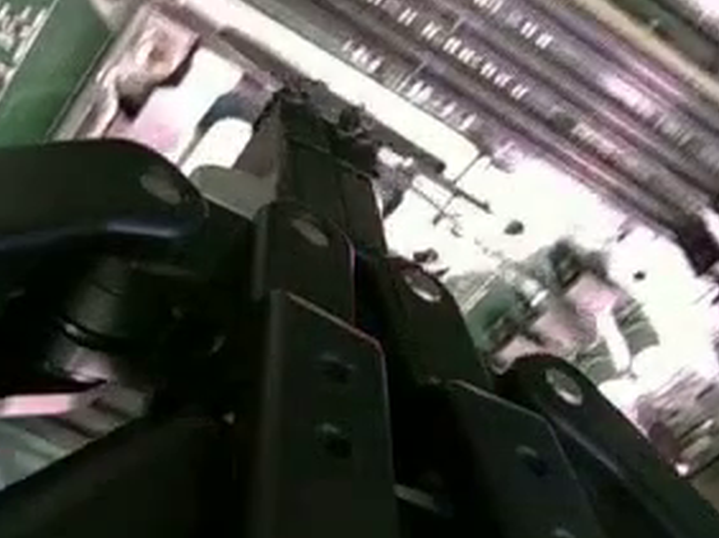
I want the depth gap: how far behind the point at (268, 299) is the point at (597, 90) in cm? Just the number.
9.5
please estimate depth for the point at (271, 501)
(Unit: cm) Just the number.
7.3
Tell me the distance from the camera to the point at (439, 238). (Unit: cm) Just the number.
20.8
